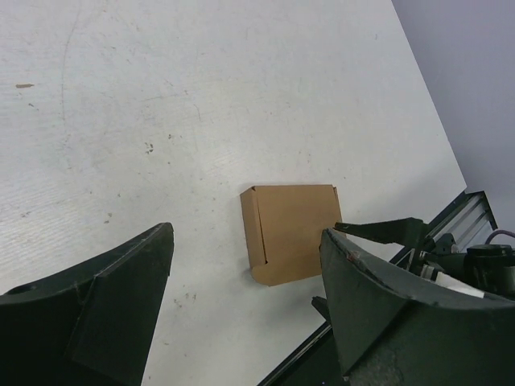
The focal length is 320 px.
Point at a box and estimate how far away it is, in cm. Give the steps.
Position in the image: (286, 217)
Endpoints: (288, 186), (299, 279)
Apparent span = √((299 − 288)² + (279 − 186)²) = 94 px
Real span ≈ 10.5 cm
Distance = focal length × real span ÷ apparent span = 320 × 10.5 ÷ 94 = 35.7 cm
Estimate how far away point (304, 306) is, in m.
0.38
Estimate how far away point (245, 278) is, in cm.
33.9
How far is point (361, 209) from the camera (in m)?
0.47
